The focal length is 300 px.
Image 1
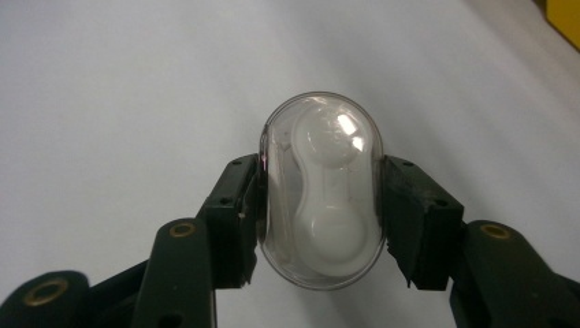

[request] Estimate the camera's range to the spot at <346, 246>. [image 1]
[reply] Roughly 75 mm.
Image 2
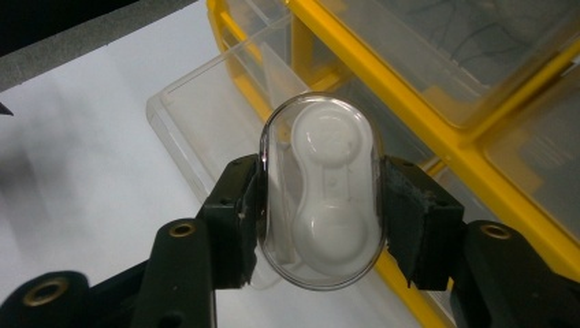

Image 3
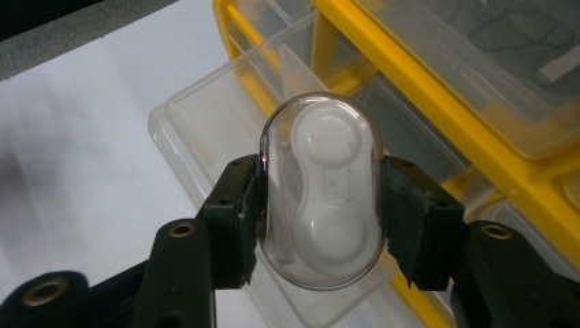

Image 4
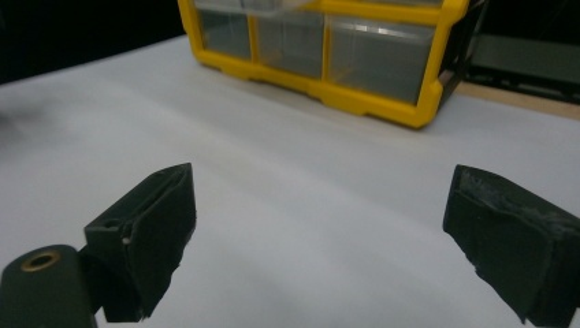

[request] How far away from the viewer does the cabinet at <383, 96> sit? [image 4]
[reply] Roughly 337 mm.
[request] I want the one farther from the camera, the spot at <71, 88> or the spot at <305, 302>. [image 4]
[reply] The spot at <71, 88>.
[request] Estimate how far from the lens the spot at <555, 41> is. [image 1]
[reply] Roughly 157 mm.
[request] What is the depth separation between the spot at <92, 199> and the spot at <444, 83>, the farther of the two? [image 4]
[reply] Roughly 51 mm.
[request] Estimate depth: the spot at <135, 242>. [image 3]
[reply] Roughly 308 mm.
